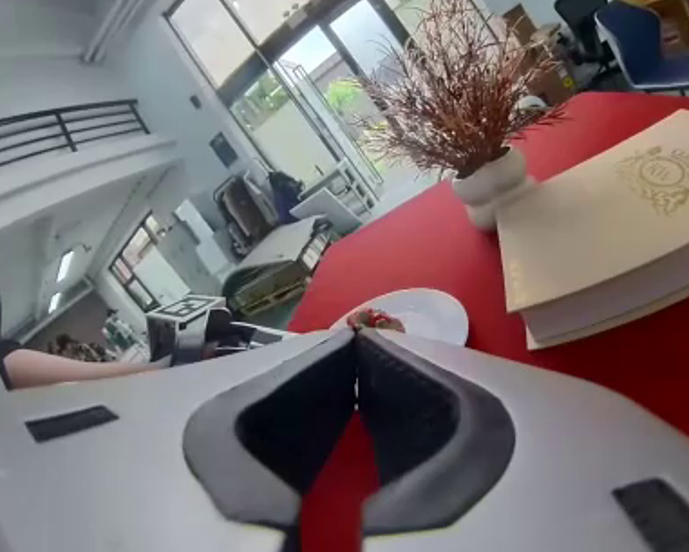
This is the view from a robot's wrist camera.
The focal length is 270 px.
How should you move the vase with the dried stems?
Grip the vase gently by its body and move it slowly, keeping clear of the brittle stems.
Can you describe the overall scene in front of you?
My gripper is pointing over a red tabletop holding a white plate, a thick cream-coloured book and a pale vase of dried reddish-brown stems. Behind it is a bright, high-ceilinged room with tall windows, a railed upper level and assorted furniture and equipment. The view is tilted to one side.
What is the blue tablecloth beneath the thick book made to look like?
The surface under the book is red, not blue.
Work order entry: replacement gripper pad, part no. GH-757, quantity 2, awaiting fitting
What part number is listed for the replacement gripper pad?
GH-757
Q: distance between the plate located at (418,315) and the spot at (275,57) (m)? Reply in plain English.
Around 3.84 meters, point to point.
